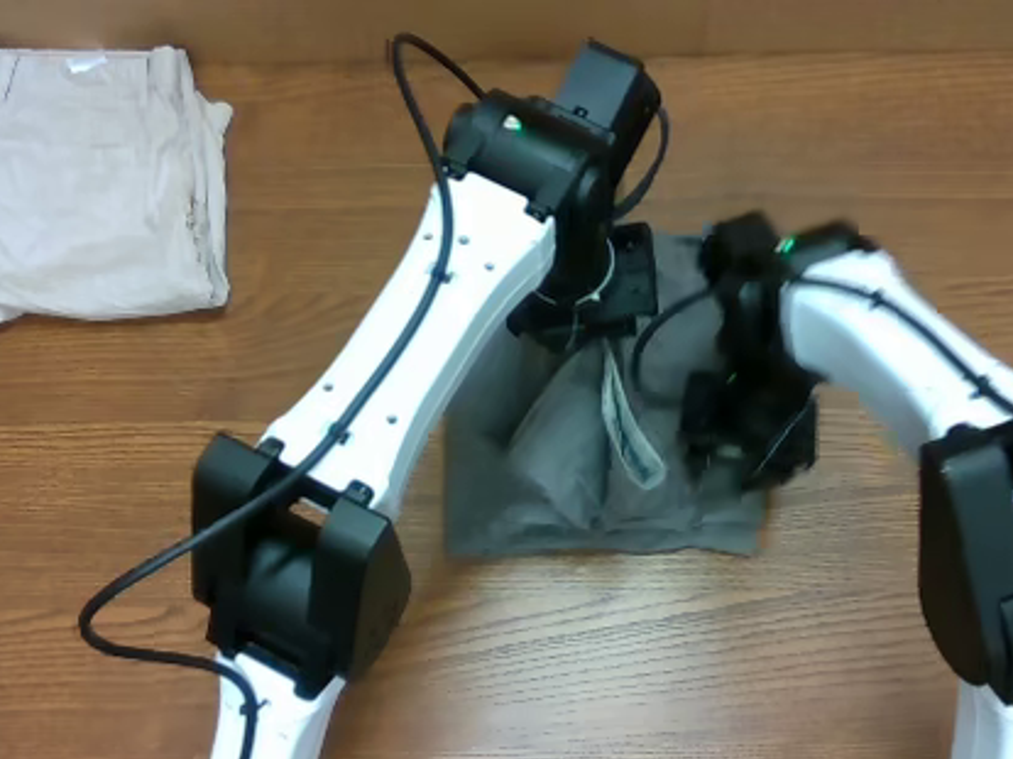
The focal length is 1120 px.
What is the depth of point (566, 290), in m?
0.692
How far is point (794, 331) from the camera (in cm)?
66.4
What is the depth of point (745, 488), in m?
0.884
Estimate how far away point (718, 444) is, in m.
0.811
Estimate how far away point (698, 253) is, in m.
0.803
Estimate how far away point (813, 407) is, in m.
0.846
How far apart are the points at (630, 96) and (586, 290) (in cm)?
12.0
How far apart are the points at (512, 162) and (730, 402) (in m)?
0.303
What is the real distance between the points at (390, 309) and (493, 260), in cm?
5.5
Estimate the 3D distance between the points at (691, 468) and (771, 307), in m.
0.192
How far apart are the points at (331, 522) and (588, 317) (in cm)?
29.8
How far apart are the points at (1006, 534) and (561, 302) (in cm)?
31.6
